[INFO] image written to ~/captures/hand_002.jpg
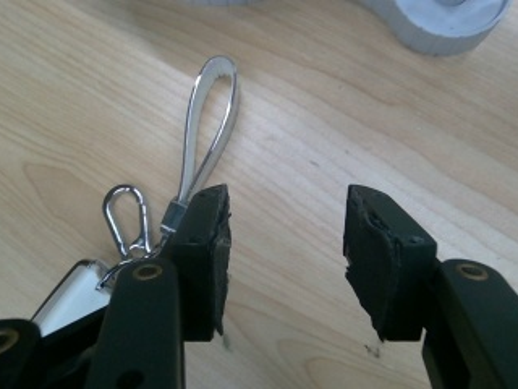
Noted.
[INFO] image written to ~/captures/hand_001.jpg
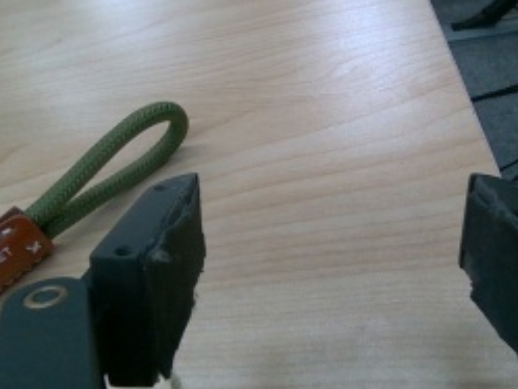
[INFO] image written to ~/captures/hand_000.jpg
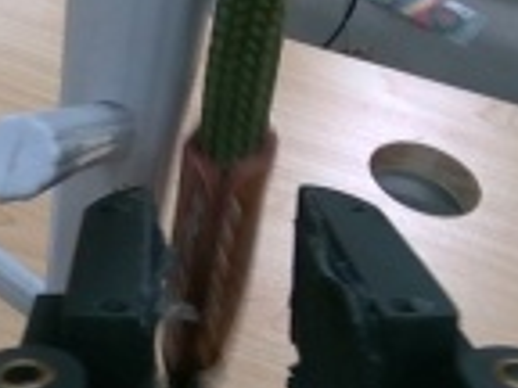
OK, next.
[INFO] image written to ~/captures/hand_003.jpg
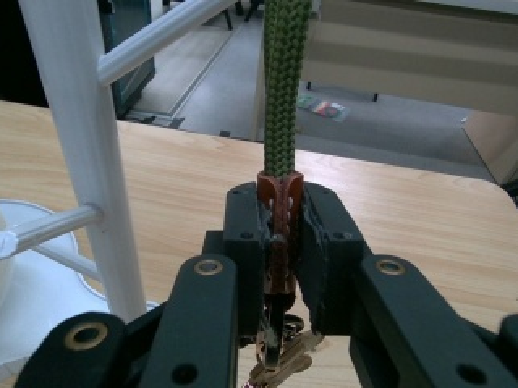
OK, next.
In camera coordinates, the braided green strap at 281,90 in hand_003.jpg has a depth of 0.082 meters.
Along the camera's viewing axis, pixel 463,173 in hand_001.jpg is 0.147 meters out.
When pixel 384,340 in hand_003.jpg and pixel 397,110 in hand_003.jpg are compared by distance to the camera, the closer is pixel 384,340 in hand_003.jpg.
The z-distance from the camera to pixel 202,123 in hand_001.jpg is 0.197 meters.
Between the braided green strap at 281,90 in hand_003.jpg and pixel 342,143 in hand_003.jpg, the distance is 1.715 meters.
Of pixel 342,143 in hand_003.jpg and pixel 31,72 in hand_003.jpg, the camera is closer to pixel 31,72 in hand_003.jpg.
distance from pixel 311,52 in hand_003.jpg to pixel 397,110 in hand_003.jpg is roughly 0.895 meters
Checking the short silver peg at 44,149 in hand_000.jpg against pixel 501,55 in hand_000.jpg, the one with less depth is the short silver peg at 44,149 in hand_000.jpg.
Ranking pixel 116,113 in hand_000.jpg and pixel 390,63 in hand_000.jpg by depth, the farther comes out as pixel 390,63 in hand_000.jpg.
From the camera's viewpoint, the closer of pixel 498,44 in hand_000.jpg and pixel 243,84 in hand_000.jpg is pixel 243,84 in hand_000.jpg.
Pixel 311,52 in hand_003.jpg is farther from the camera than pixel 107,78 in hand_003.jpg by 1.298 meters.
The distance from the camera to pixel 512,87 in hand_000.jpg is 1.783 meters.
